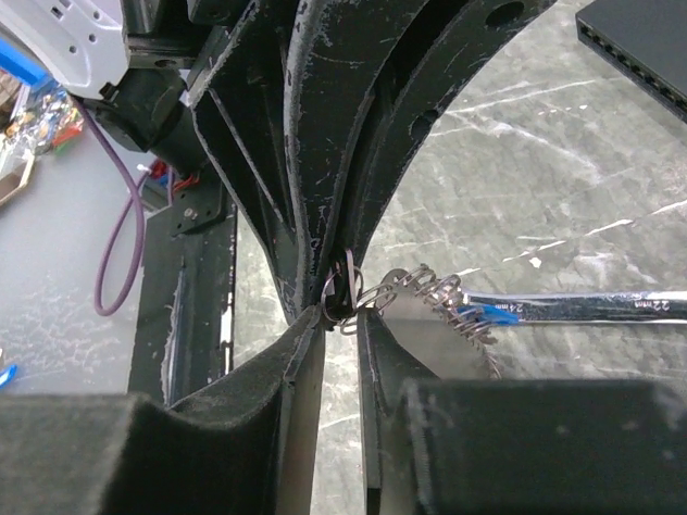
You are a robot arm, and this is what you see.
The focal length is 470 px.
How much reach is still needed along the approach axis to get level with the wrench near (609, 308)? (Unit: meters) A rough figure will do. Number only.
0.07
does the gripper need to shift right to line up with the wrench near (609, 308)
Yep
